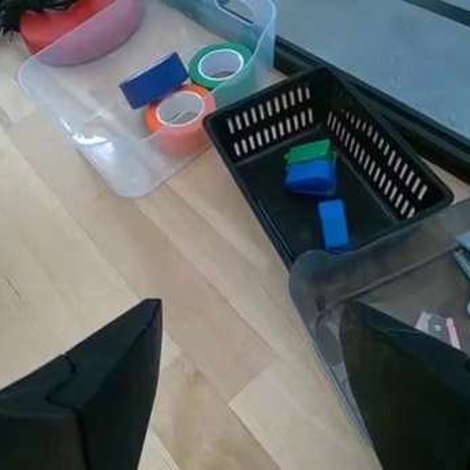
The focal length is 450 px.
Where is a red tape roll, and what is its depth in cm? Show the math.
Position in the image: (175, 115)
Edge pixels: (154, 136), (214, 106)
Apparent size = √((214 − 154)² + (136 − 106)²) = 67 px
Real size ≈ 5.8 cm
Distance = focal length × real size / apparent size = 450 × 5.8 / 67 = 39.0 cm
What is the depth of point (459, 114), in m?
1.378
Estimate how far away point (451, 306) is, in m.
0.290
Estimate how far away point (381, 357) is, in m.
0.085
